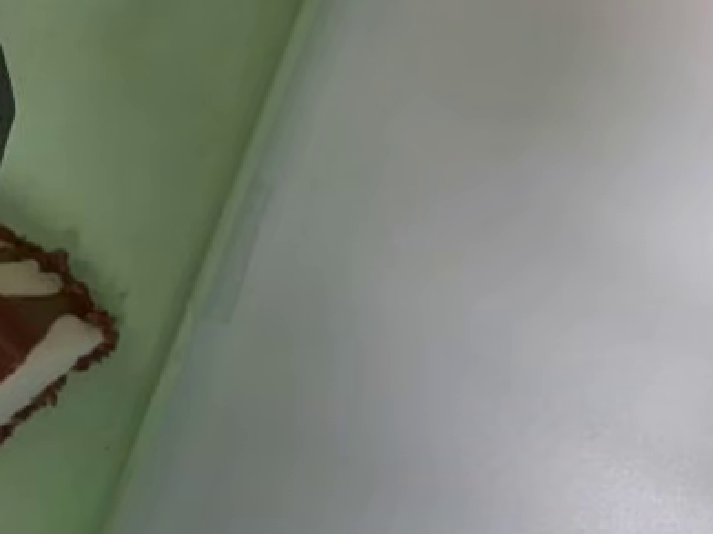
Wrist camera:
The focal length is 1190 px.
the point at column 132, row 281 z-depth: 25.7 cm.
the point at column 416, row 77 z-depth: 25.5 cm.
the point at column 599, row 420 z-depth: 25.3 cm.
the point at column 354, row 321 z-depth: 25.6 cm.
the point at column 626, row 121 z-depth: 25.3 cm.
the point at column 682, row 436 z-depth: 25.2 cm.
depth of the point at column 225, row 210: 24.9 cm.
